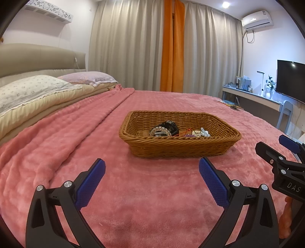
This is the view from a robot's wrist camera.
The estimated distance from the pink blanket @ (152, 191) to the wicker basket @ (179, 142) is 9.6 centimetres.
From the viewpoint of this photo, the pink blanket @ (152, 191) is 16.7 centimetres away.
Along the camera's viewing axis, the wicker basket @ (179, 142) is 20.4 centimetres out.
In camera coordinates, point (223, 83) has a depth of 190.5 centimetres.
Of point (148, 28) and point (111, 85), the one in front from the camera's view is point (111, 85).
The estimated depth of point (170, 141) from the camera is 20.3 centimetres.
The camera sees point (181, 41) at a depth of 167.8 centimetres.
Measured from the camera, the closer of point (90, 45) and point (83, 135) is point (83, 135).
